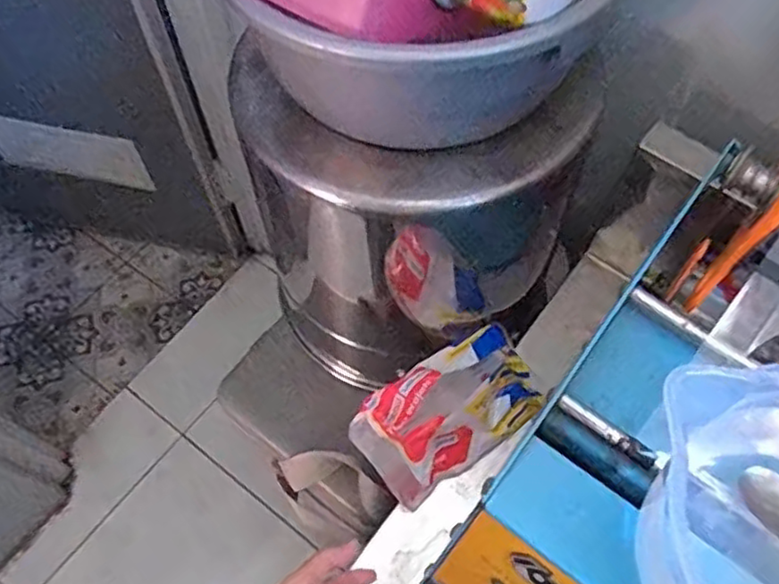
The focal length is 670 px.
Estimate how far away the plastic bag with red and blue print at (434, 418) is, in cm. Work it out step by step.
Edges: (373, 468), (520, 357)
Physical size ~ 16.8 cm
Size in the image = sqrt((520 - 373)**2 + (468 - 357)**2) = 184 px
Depth = focal length * physical size / size in the image = 670 * 16.8 / 184 = 61.2 cm
